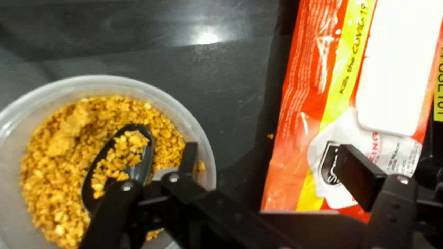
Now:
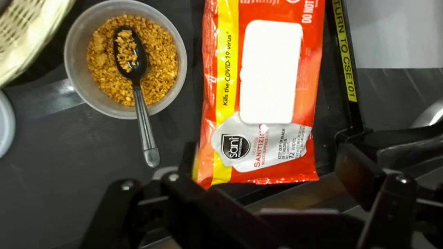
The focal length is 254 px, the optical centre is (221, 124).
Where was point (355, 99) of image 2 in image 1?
out of view
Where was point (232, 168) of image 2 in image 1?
[324, 201]
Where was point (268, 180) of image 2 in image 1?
hidden
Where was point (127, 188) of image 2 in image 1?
on the gripper
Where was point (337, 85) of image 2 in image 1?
hidden
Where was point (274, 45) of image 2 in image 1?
[418, 13]
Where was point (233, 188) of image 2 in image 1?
hidden
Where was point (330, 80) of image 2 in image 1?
hidden
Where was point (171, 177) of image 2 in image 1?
on the gripper
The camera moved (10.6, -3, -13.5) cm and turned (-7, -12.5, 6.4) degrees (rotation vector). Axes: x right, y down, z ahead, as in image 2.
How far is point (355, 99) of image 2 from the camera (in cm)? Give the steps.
Match in image 1: out of view, so can't triangulate
Estimated depth ≈ 34.0 cm
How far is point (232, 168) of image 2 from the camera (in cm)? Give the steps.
Match in image 1: (324, 201)
Lens distortion: small
Without the rotation = (324, 201) rotated by (7, 12.5, -6.4) degrees = (399, 159)
Disparity in x = 399 - 232 = 167 px
Pixels from centre = 399 - 221 = 178 px
Depth = (focal length × move right - pixels from centre × move ahead) / disparity = (254 × 10.6 - 178 × (-13.5)) / 167 = (2692.4 - (-2403)) / 167 = 5095.4 / 167 = 30.5 cm
